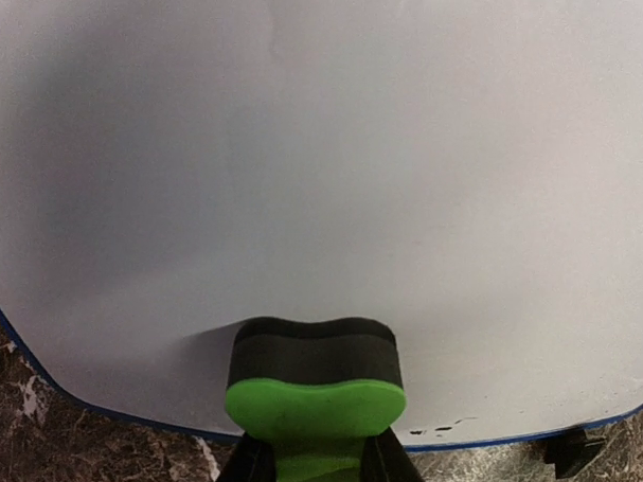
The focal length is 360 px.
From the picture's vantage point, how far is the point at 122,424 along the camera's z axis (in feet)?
0.49

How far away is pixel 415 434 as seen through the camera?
0.12 meters

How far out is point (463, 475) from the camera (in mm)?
146

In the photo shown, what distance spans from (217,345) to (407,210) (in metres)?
0.06

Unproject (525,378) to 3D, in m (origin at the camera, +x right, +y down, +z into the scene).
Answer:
(0.068, 0.046, 0.102)

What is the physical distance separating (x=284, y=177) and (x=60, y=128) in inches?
2.02

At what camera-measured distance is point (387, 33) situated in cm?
5.3

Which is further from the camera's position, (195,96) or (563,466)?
(563,466)

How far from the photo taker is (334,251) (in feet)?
0.25

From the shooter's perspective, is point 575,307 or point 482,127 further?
point 575,307

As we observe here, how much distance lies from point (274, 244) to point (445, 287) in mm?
40

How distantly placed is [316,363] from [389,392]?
0.02 metres

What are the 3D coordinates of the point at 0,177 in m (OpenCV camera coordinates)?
(-0.084, -0.017, 0.068)

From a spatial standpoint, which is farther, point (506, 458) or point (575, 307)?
point (506, 458)

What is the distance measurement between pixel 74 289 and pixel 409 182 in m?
0.09

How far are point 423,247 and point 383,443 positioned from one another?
1.76 inches

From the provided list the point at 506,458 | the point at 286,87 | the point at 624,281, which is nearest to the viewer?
the point at 286,87

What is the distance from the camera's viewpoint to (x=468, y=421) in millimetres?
115

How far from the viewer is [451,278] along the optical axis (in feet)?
0.26

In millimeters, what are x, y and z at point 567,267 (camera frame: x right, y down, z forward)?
(63, 7, 78)

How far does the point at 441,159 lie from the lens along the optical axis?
0.07 m

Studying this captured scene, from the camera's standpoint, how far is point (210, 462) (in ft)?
0.48

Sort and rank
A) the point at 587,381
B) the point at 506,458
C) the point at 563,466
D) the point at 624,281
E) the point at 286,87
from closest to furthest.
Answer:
the point at 286,87 → the point at 624,281 → the point at 587,381 → the point at 563,466 → the point at 506,458
